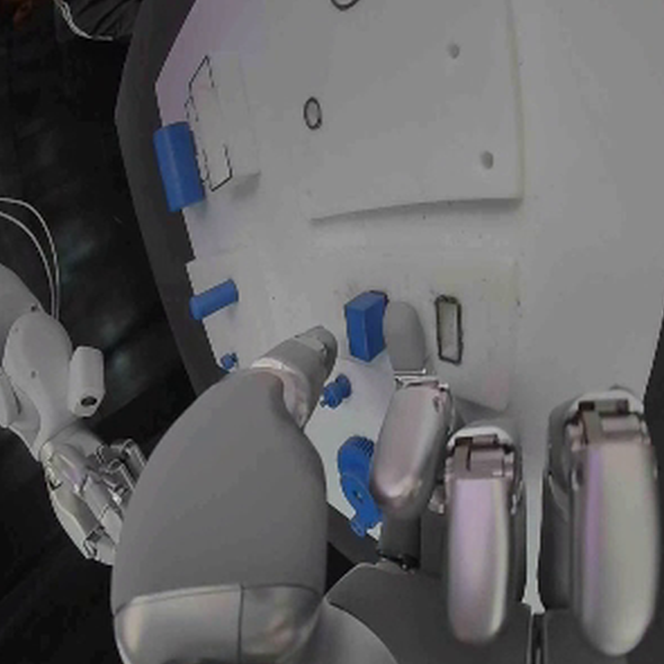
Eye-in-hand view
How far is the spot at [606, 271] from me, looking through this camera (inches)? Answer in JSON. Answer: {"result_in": 2.8}
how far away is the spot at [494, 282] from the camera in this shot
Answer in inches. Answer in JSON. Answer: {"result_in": 3.9}
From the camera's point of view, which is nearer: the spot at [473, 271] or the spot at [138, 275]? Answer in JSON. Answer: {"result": "spot at [473, 271]"}
